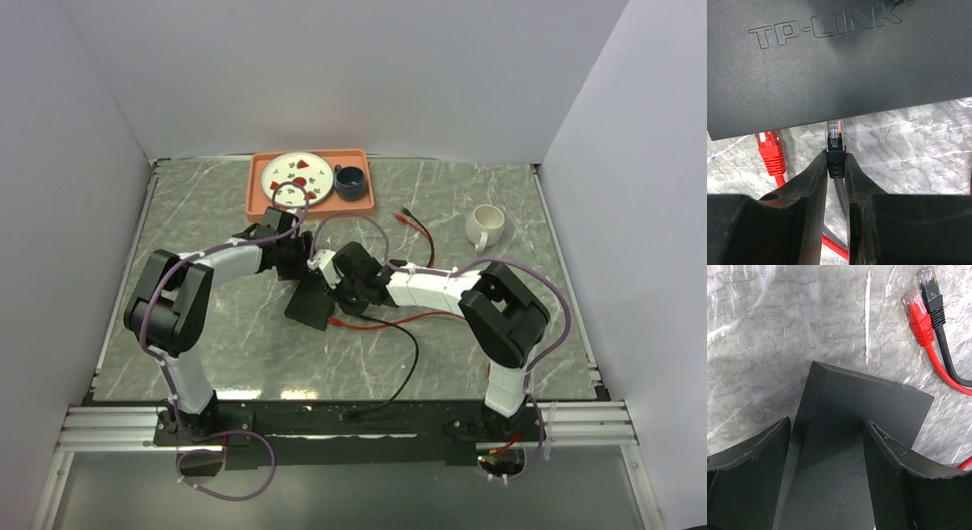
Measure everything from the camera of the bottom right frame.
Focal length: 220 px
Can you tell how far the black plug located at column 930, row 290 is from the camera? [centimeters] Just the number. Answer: 15.6
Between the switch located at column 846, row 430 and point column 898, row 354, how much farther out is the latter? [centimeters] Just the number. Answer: 2.7
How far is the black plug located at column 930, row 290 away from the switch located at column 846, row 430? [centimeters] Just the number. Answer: 11.7
